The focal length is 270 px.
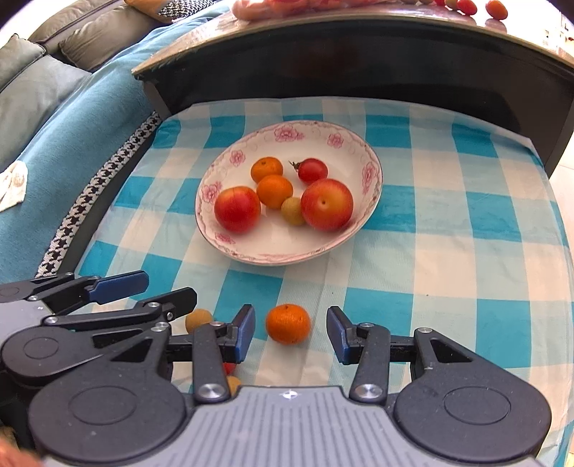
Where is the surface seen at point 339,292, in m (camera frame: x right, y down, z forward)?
(0.042, 0.035, 0.217)

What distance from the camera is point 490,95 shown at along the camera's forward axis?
0.722 feet

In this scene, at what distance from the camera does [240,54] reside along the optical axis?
265 mm

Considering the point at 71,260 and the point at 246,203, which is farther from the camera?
the point at 71,260

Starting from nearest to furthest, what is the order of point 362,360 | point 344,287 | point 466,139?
point 362,360, point 344,287, point 466,139

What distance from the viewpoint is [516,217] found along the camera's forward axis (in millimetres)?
194

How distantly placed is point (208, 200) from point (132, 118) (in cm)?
25.5

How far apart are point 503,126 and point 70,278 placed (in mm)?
513

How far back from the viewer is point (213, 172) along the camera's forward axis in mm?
281

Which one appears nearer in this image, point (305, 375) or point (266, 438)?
point (266, 438)

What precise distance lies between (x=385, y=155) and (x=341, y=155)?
53 mm

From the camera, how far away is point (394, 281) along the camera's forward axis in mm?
208

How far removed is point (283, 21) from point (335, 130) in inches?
5.58

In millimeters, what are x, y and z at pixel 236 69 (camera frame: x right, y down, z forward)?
(-68, -236, 288)

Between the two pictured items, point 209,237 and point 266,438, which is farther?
point 209,237

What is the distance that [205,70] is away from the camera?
292mm

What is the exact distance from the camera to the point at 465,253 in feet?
0.653

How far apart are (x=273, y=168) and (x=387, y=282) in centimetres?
15.6

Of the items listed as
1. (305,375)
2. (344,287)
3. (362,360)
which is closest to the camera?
(362,360)

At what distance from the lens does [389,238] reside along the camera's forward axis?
0.749 feet

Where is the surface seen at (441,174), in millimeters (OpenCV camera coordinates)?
(163, -80, 244)

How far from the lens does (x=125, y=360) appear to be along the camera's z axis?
6.7 cm

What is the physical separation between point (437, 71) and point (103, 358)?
0.371 metres
